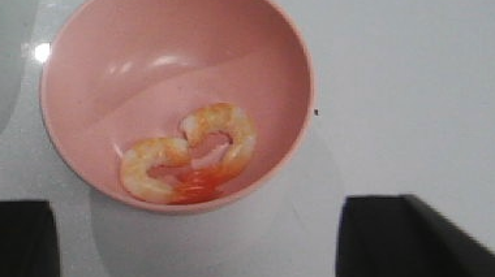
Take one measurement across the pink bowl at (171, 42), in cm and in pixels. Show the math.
Real size ≈ 13.2 cm
Edges: (41, 91), (313, 91)
Size in pixels = 313 - 41 = 272 px
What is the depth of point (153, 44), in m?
0.366
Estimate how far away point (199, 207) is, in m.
0.289
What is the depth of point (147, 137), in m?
0.350
